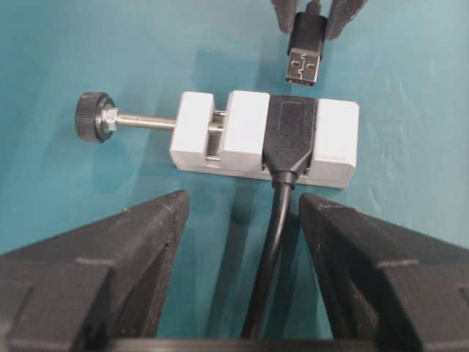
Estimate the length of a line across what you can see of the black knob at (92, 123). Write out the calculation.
Real span ~ 1.8 cm
Opposite edges: (91, 141), (96, 92)
Span in the image = sqrt((96 - 91)**2 + (141 - 92)**2) = 49 px
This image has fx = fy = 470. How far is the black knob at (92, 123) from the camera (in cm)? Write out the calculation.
Distance = focal length * real span / span in the image = 470 * 1.8 / 49 = 17.3 cm
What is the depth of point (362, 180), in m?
0.179
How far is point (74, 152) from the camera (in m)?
0.191
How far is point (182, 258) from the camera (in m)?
0.171
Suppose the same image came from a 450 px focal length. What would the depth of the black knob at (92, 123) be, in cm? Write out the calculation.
Distance = focal length * real span / span in the image = 450 * 1.8 / 49 = 16.5 cm
